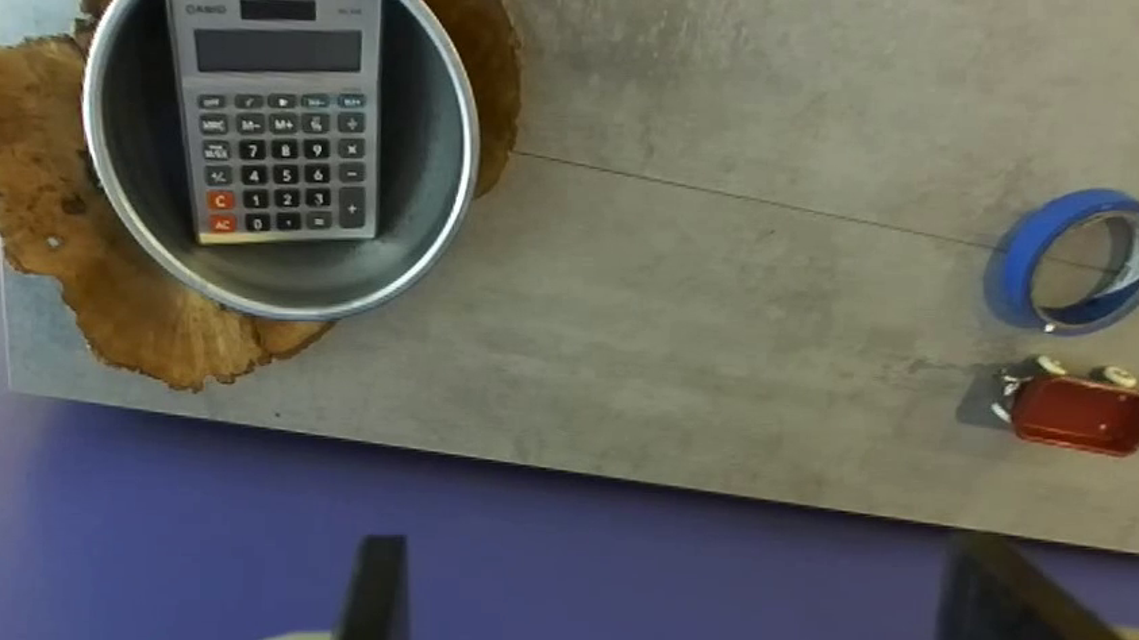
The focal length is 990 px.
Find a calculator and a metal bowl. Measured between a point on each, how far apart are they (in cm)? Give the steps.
Calculator: pixel (273, 35), depth ≈ 48.9 cm
Metal bowl: pixel (292, 281), depth ≈ 56.4 cm
Difference in the image plane ≈ 10.7 cm
Depth difference = 56.4 - 48.9 = 7.5 cm
Straight-line distance = sqrt(difference in the image plane^2 + depth difference^2) = sqrt(10.7^2 + 7.5^2) = 13.1 cm
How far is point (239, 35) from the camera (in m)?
0.485
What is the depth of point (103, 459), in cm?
66.0
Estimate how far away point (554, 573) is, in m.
0.666
